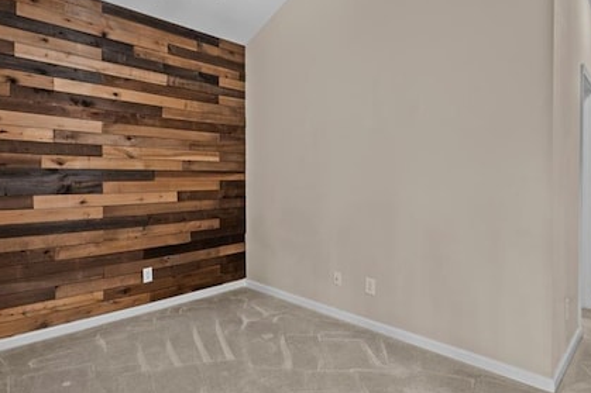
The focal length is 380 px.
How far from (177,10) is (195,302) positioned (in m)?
2.78

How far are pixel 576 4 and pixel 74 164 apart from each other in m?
3.80

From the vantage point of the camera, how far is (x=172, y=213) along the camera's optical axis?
358cm

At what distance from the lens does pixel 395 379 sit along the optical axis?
2.50m

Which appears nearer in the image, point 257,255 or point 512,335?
point 512,335

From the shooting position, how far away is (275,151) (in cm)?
393

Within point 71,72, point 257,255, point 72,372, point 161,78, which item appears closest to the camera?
point 72,372

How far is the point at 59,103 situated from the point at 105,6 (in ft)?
3.03

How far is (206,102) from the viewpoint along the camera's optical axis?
381cm

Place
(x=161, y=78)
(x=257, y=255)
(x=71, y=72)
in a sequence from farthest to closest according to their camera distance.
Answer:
1. (x=257, y=255)
2. (x=161, y=78)
3. (x=71, y=72)

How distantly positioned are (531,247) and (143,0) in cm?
341

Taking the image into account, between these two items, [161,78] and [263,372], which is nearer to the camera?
[263,372]

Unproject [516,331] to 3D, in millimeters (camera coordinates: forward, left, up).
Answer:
(2586, -1334, -823)

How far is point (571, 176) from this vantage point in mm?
2748

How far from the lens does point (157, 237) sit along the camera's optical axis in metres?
3.46

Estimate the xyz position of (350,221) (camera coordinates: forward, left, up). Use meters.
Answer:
(3.35, -0.44, -0.21)

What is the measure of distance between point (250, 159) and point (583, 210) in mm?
3007

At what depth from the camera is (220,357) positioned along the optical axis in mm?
2663

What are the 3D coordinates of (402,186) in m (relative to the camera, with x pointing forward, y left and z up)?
(3.01, -0.78, 0.08)

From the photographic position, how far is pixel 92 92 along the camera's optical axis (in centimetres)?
292

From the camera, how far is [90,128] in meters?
2.92

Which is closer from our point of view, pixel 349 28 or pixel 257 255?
pixel 349 28

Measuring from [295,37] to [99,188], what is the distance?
2282 mm
